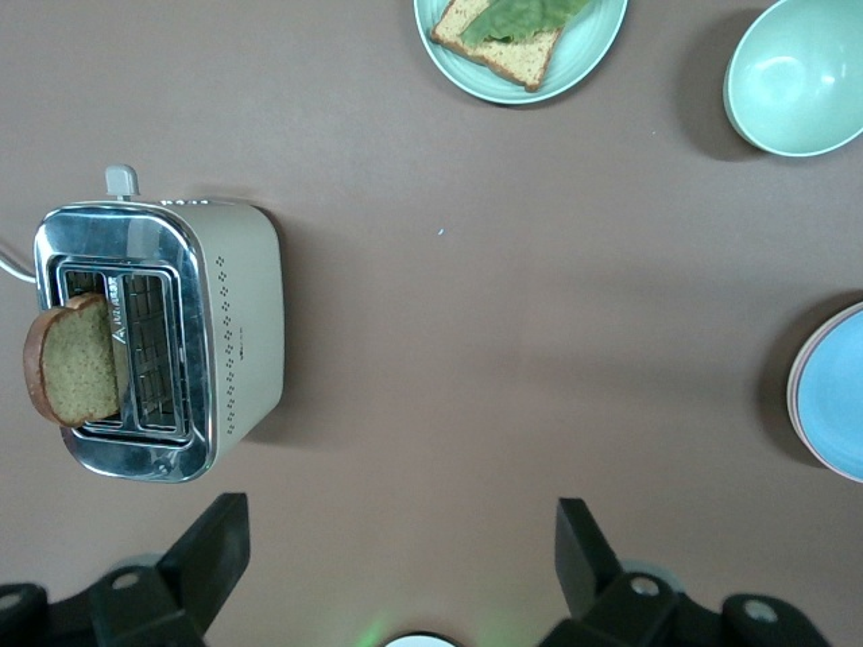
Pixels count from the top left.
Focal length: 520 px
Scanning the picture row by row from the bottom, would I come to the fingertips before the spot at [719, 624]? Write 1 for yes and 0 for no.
0

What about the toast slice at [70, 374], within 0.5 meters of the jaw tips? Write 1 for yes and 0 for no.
1

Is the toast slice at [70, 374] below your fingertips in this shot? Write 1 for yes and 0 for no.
0

